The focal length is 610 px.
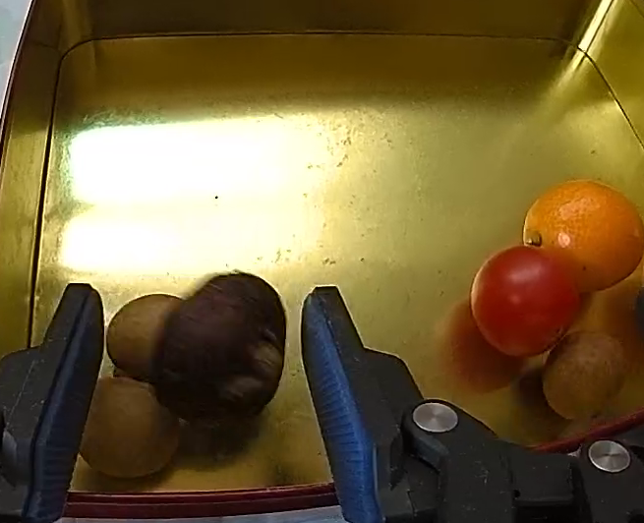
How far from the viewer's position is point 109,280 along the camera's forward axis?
0.539ft

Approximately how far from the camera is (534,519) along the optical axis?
0.257ft

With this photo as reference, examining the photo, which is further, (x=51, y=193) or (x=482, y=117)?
(x=482, y=117)

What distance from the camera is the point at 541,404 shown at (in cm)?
17.1

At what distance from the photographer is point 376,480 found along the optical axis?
0.079 m

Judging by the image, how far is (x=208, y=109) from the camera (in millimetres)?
204

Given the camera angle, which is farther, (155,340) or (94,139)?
(94,139)

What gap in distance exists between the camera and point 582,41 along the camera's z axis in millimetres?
254

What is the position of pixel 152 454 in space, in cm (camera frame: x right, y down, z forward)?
(-3.7, 4.6, 13.2)

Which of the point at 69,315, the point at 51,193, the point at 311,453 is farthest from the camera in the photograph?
the point at 51,193

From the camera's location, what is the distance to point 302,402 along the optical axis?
159 millimetres

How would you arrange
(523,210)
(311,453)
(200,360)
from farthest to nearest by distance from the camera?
(523,210) > (311,453) > (200,360)

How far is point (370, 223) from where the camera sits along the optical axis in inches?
7.55

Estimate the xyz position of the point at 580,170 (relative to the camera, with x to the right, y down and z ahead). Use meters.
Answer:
(0.103, -0.031, 0.221)

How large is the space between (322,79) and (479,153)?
0.215 ft

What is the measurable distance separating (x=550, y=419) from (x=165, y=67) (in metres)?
0.179

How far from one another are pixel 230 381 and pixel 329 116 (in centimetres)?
11.5

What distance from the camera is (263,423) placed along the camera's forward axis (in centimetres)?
15.4

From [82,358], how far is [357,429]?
0.154 ft

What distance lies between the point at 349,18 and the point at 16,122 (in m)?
0.144

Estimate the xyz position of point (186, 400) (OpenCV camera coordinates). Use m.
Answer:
(-0.029, 0.032, 0.132)

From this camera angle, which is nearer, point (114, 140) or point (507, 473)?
point (507, 473)

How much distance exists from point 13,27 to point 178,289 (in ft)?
0.457
